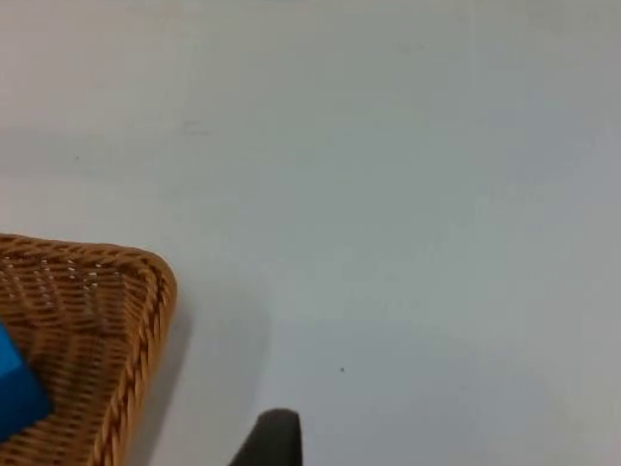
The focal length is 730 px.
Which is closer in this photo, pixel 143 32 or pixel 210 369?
pixel 210 369

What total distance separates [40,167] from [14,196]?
33mm

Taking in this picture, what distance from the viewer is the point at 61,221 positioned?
0.537 meters

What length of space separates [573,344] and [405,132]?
0.224 meters

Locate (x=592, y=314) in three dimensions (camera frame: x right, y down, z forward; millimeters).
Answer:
(180, 52, 459)

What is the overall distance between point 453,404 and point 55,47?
49.4cm

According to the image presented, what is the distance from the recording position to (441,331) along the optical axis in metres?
0.456

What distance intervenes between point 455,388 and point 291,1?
44.5cm

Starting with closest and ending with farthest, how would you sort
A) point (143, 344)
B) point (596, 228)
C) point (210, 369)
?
point (143, 344)
point (210, 369)
point (596, 228)

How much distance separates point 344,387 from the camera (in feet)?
1.419

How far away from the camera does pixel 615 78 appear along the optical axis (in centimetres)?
61.9

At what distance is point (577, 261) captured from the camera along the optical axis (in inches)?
19.24

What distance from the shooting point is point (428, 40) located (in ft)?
2.197

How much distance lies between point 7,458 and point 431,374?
0.243 metres

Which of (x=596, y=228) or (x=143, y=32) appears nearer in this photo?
(x=596, y=228)

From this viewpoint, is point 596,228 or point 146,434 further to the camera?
point 596,228

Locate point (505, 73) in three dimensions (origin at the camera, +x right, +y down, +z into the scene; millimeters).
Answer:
(168, -137, 631)

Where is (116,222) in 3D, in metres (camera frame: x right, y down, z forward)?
(-0.140, -0.007, 0.534)

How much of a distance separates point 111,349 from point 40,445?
67mm

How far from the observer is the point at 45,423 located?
0.413 meters

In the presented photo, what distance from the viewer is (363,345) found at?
45.2cm

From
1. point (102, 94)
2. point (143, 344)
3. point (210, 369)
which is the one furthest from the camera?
point (102, 94)

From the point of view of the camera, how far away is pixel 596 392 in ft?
1.386
